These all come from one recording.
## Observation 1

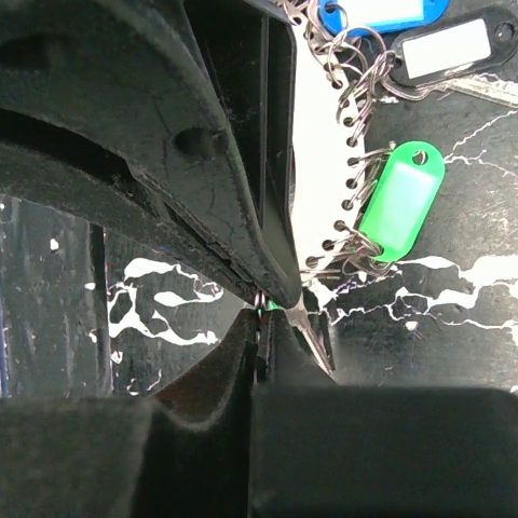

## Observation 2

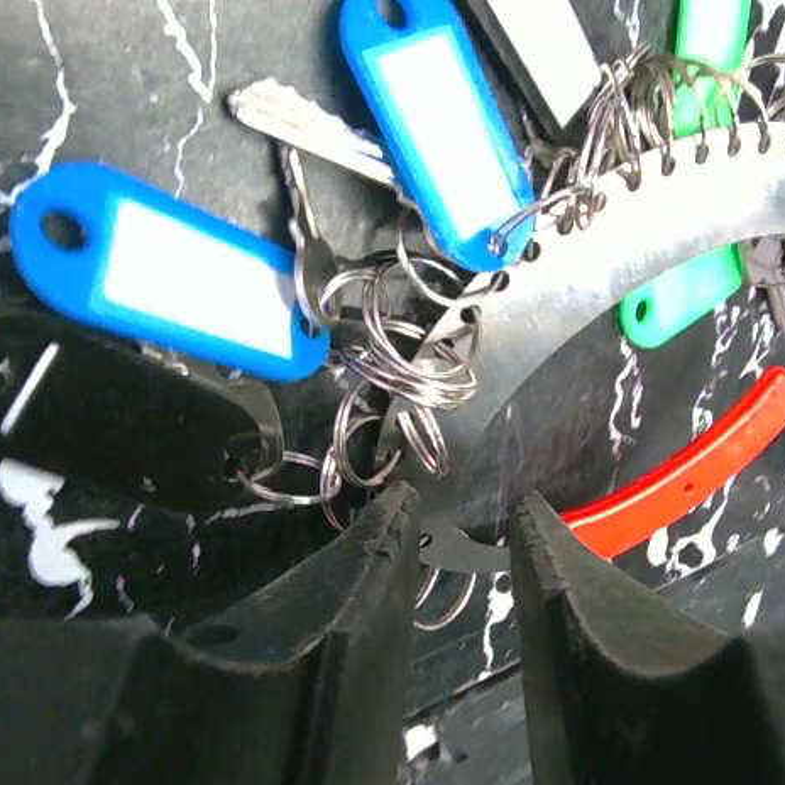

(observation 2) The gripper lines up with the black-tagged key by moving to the left.
